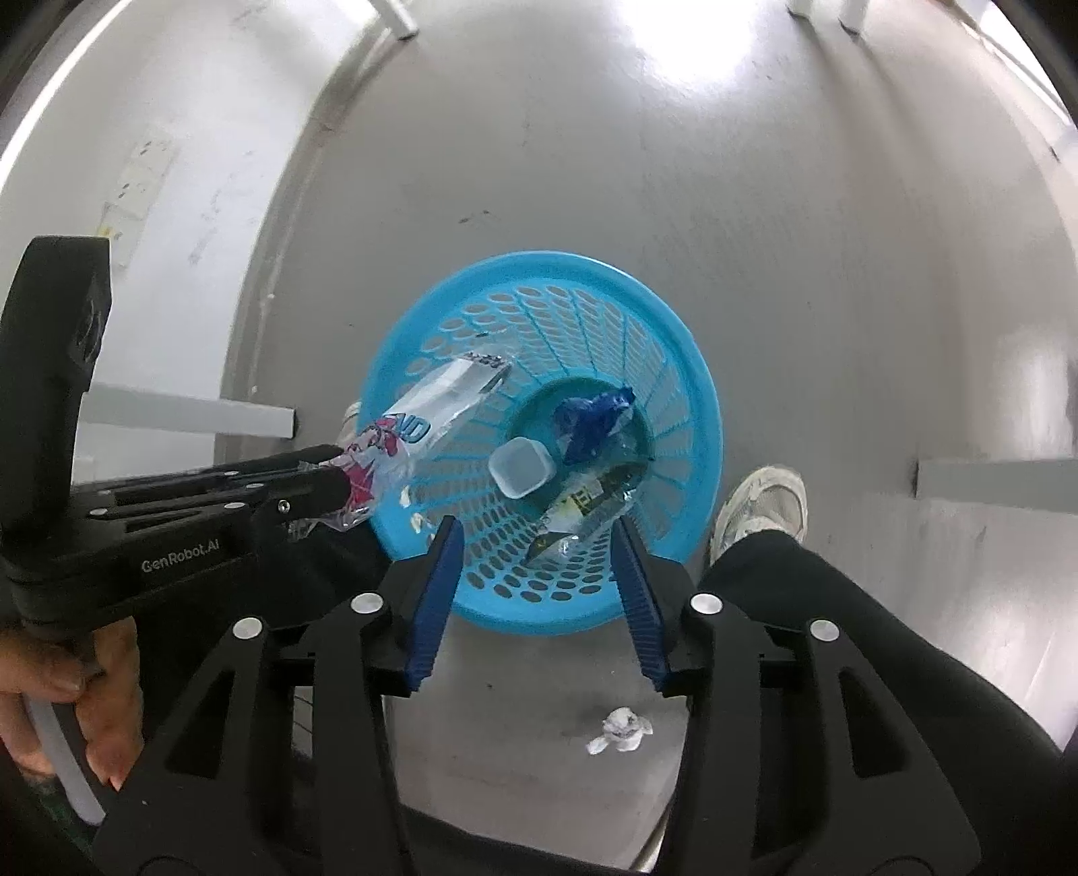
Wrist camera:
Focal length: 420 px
At which pixel can you see the small white tub, and how far away, in m? (520, 465), 0.480 metres
Point to a crumpled white paper, then give the depth in m. (620, 730), 0.427 metres
Where in the image can you see the blue basket? (539, 593)
